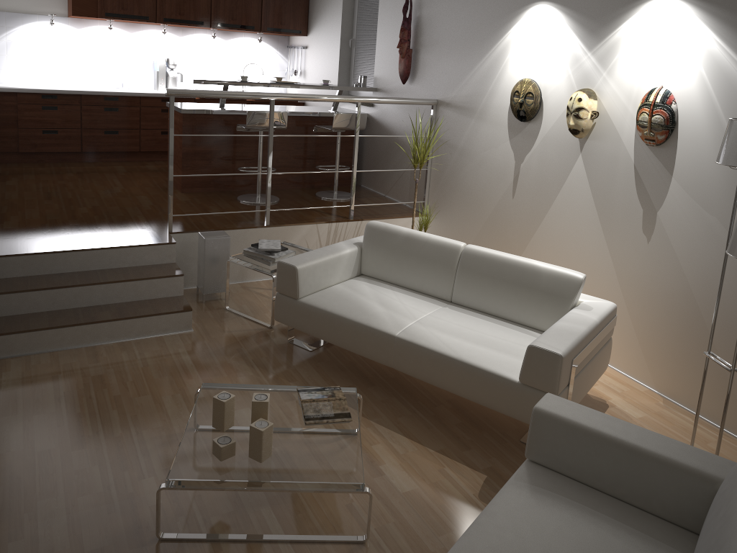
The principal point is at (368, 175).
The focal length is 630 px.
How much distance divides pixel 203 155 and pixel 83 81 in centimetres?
252

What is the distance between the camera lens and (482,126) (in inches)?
198

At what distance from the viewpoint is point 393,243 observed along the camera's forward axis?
13.4 feet

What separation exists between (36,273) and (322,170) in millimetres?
3112

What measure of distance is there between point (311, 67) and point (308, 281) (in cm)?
462

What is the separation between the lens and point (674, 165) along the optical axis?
11.7 ft

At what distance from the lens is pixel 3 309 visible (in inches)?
148

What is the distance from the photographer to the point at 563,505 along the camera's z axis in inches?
82.3

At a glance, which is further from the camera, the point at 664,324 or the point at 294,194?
the point at 294,194

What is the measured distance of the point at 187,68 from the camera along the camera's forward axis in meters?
7.98

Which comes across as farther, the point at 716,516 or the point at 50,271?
the point at 50,271

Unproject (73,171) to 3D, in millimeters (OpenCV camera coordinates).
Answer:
(-3052, -40, 6511)

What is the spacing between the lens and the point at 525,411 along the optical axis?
2929 millimetres

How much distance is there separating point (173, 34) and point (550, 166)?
5.31 meters

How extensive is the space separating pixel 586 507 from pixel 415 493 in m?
0.84

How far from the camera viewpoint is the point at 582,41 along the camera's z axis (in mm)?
4122

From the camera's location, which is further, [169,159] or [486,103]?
[486,103]

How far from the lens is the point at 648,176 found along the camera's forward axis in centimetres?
372

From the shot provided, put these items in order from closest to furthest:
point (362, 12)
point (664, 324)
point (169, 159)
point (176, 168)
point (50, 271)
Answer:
point (664, 324)
point (50, 271)
point (169, 159)
point (176, 168)
point (362, 12)

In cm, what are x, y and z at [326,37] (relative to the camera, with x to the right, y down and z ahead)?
(-50, -165, 753)

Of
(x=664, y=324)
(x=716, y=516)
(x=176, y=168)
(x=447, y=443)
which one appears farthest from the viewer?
(x=176, y=168)

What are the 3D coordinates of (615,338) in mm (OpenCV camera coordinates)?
(1548, 1024, 3957)

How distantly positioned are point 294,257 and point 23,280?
171cm
